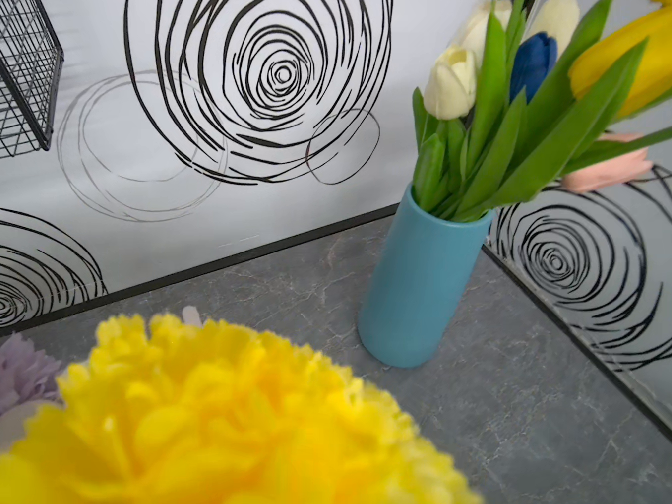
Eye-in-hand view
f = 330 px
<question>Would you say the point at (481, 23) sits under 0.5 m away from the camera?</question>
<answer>Yep.</answer>
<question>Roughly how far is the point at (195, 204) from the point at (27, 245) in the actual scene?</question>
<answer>About 22.9 cm.</answer>
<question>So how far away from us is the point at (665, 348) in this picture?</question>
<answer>About 45.8 cm.</answer>
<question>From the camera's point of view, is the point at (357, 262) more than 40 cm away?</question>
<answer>Yep.</answer>
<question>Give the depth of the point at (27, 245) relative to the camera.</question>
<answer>About 38.1 cm.</answer>
